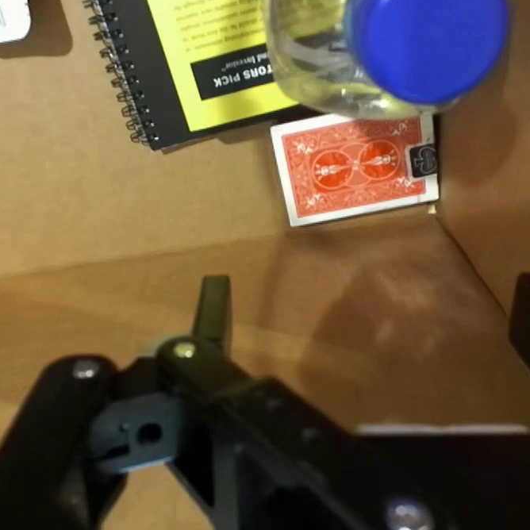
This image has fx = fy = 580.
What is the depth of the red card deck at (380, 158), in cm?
32.5
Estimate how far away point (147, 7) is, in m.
0.285
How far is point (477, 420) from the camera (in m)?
0.216
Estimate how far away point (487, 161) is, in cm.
25.4
